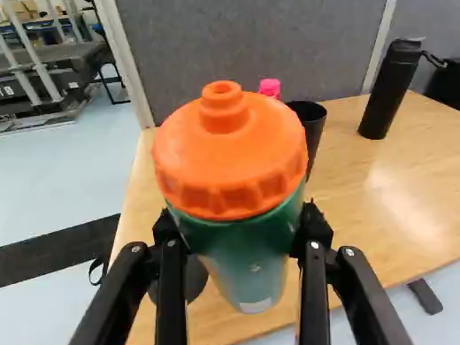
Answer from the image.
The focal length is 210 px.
Looking at the black cup and the tall black flask, the one further back is the tall black flask.
The tall black flask is roughly 7.3cm across.
Given the ridged orange lid and the pink cap, the farther one from the lens is the pink cap.
